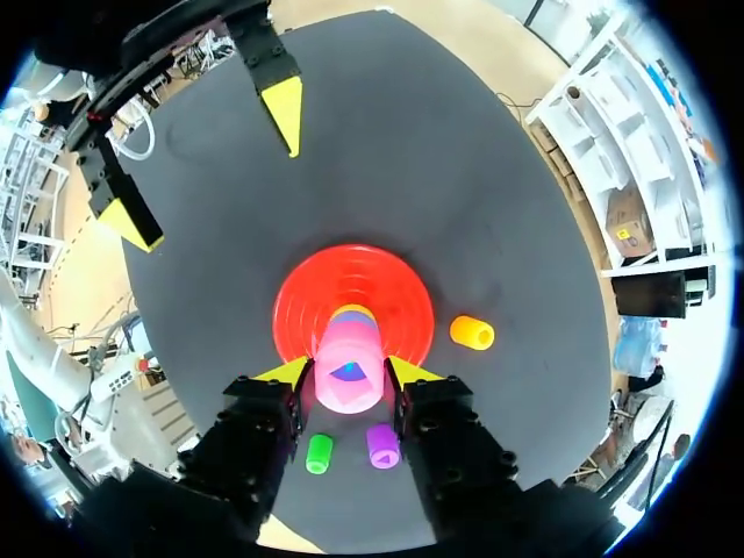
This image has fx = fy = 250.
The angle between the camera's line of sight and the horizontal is 87 degrees.
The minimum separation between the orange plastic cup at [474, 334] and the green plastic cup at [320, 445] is 185 millimeters.
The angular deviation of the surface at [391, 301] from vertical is 87 degrees.
